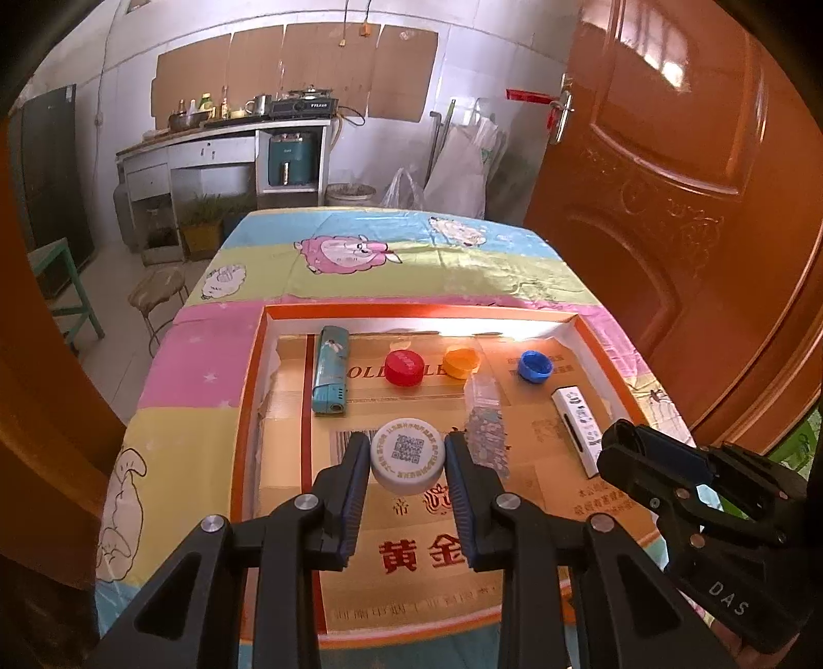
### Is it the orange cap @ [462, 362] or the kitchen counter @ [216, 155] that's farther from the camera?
The kitchen counter.

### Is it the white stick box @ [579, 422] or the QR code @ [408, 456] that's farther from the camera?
The white stick box.

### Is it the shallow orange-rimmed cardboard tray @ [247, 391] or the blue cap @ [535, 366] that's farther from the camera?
The blue cap.

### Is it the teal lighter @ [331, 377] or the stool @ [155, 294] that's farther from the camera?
The stool.

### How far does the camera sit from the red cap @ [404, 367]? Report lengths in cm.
About 23.2 cm.

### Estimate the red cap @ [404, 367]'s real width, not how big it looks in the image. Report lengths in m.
About 0.031 m.

